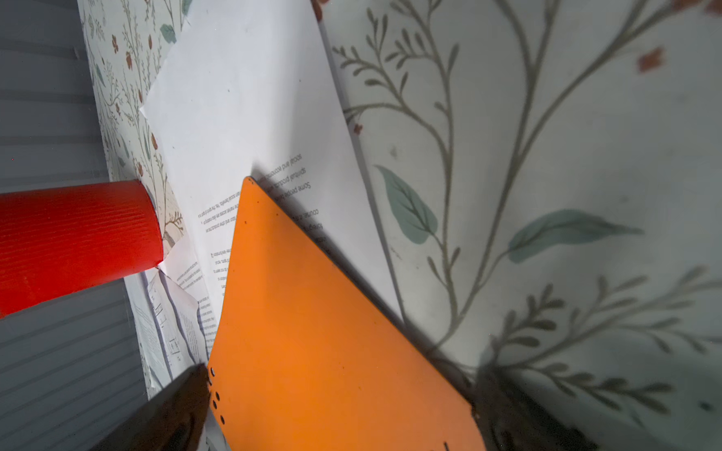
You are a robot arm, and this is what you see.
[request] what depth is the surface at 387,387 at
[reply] 4.7 inches.
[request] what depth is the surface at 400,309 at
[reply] 4.4 inches.
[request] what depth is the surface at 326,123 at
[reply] 4.5 inches.
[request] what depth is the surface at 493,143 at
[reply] 3.1 inches.
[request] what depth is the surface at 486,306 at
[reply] 3.6 inches.
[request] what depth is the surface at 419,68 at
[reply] 3.4 inches.
